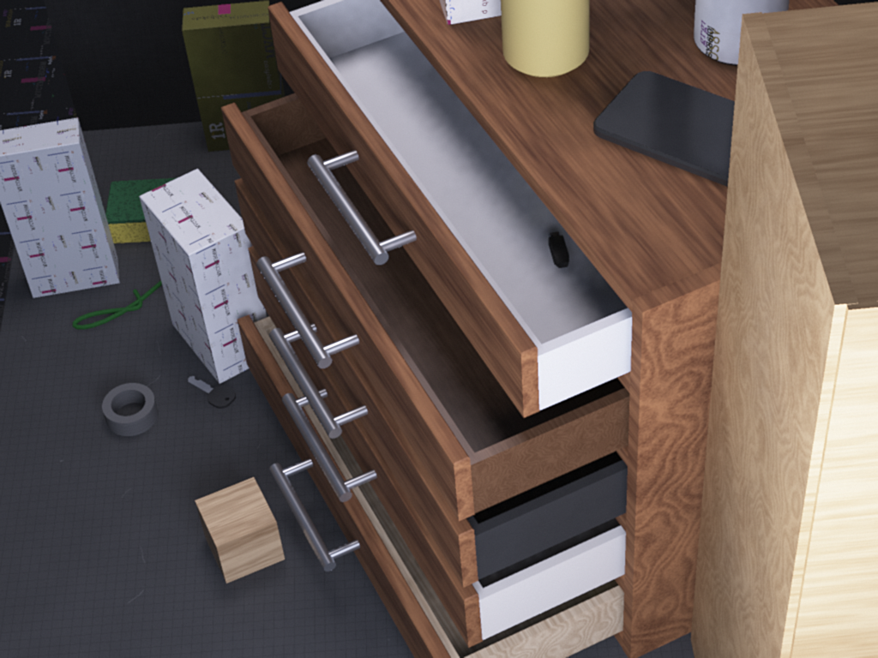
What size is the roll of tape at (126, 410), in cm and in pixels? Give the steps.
Physical span ≈ 4.7 cm
Opposite edges: (105, 418), (154, 401)
Apparent span = √((154 - 105)² + (418 - 401)²) = 52 px
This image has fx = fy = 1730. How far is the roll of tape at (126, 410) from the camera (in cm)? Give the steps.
Distance = focal length × physical span / apparent span = 1730 × 4.7 / 52 = 156.4 cm
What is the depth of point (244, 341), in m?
1.58
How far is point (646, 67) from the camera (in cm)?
125.5
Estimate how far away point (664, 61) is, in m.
1.26
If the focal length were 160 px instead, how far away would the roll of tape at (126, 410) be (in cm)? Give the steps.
Distance = focal length × physical span / apparent span = 160 × 4.7 / 52 = 14.5 cm
